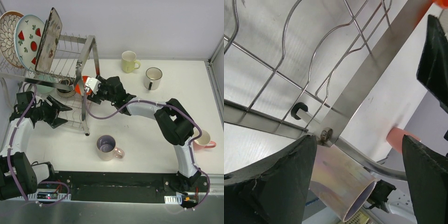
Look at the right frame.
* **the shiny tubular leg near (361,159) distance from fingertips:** 72 millimeters
